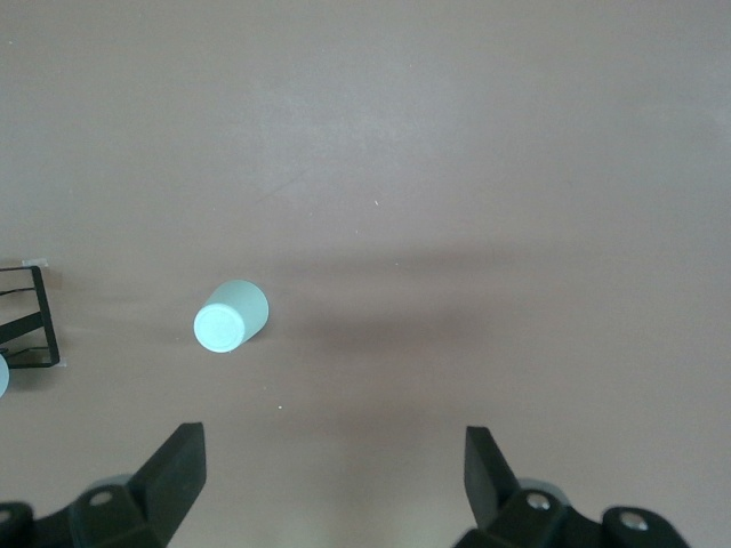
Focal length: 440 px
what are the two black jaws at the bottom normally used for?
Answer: gripping and picking up objects
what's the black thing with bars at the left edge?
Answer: It's a black open-framed rack or holder, partly cut off by the edge of the photo.
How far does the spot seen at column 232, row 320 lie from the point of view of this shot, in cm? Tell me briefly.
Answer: 47.9cm from the camera.
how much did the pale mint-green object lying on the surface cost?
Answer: Can't tell, since the photo doesn't show its price.
